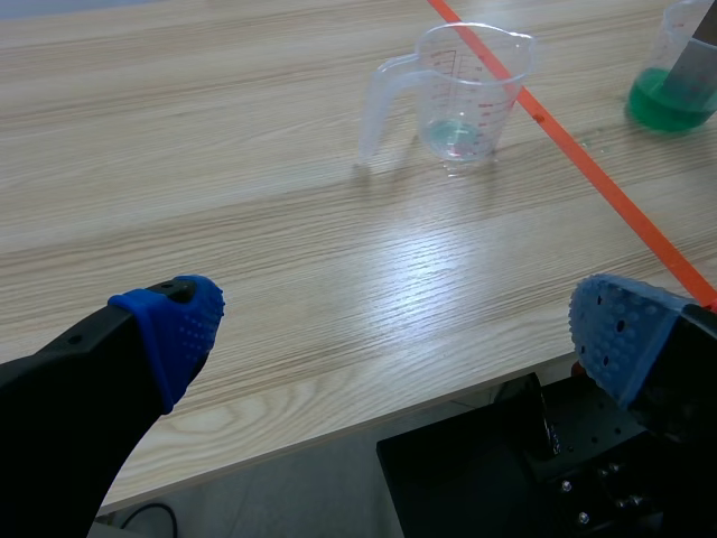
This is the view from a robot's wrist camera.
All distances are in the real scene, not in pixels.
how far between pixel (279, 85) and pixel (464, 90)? 22.0 cm
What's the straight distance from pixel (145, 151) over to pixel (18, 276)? 14.8 cm
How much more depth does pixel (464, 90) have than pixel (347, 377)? 4.5 cm
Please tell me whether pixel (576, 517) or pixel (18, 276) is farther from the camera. Pixel (576, 517)
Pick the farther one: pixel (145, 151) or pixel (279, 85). Pixel (279, 85)
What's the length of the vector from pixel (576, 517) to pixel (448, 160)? 36.0 cm
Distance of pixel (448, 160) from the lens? 39.7 cm
